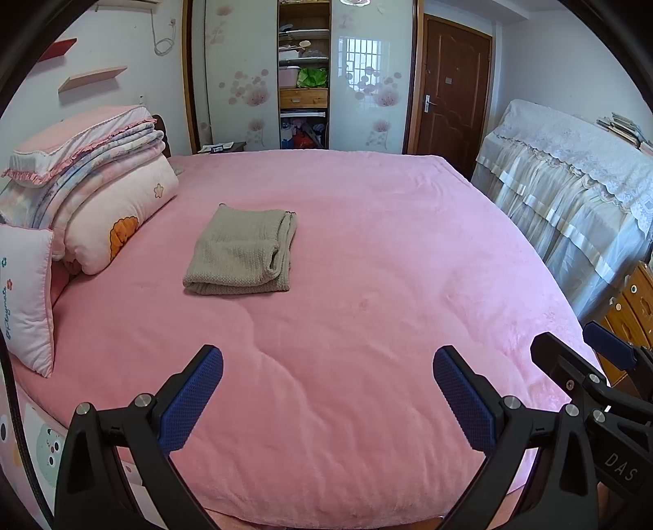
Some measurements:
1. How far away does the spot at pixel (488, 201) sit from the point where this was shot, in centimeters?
96 cm
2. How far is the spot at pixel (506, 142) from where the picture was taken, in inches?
53 in
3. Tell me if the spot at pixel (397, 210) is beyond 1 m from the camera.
no
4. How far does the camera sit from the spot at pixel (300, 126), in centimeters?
228 cm
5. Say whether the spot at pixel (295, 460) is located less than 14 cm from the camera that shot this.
no
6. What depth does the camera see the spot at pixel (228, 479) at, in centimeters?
26 cm
